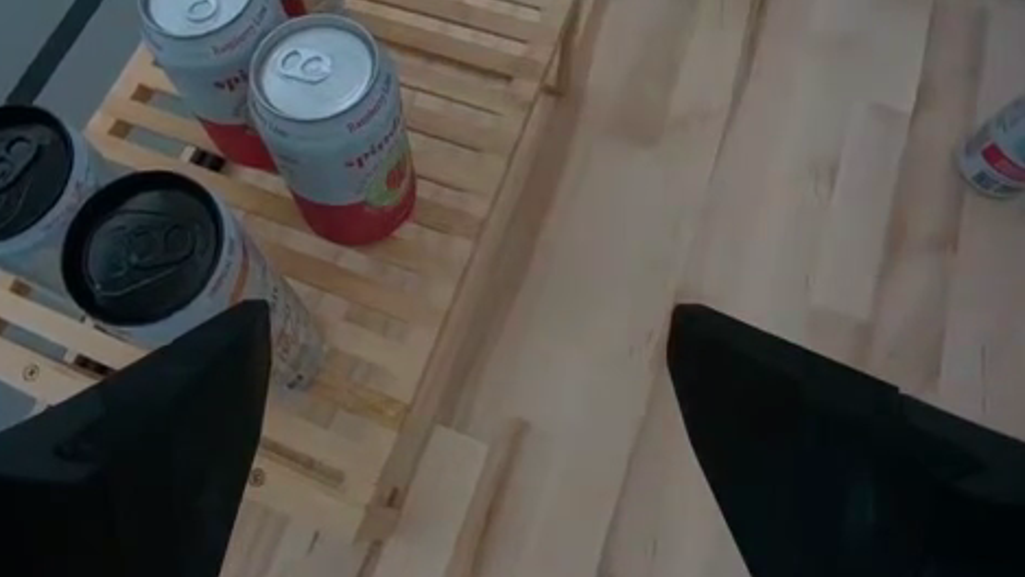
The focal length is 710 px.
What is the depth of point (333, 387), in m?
0.353
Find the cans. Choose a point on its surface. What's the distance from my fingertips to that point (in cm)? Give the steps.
Where the fingertips would meet: pixel (487, 344), depth ~ 11.0 cm
Cans: pixel (335, 127), depth ~ 28.5 cm
Forward = object depth - fingertip depth = 28.5 - 11.0 = 17.5 cm
Right of the fingertips ~ -4.5 cm
Down from the fingertips ~ -5.6 cm
Straight-line distance = sqrt(forward**2 + right**2 + down**2) = sqrt(17.5**2 + (-4.5)**2 + (-5.6)**2) = 18.9 cm
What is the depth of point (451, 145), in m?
0.409
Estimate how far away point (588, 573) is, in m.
0.463
